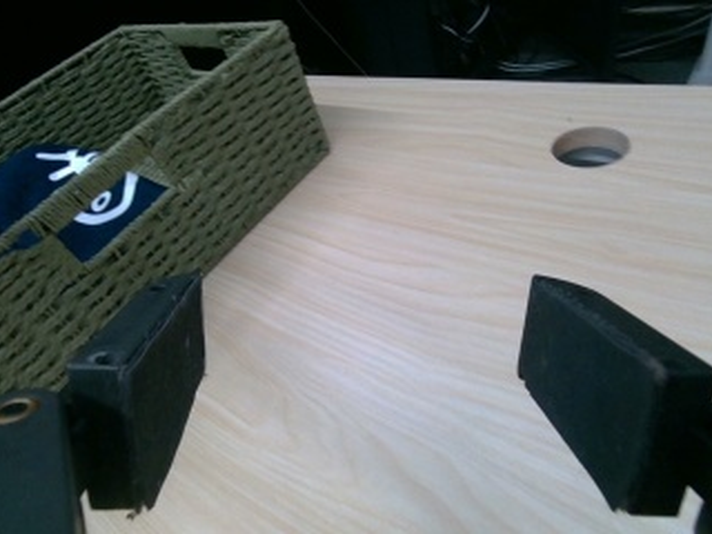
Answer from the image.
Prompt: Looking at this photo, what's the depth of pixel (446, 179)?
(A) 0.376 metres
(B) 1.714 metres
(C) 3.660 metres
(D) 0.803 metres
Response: A

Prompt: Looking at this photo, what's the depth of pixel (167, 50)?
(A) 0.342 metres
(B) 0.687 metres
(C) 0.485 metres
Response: C

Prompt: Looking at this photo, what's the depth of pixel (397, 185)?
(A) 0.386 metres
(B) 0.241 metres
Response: A

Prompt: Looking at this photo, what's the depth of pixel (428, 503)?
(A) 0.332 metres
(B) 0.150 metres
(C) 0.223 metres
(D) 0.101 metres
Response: C

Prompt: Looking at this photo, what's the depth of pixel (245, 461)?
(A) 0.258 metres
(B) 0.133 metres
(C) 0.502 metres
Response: A

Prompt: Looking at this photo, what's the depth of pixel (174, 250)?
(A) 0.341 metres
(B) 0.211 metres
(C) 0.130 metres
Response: A

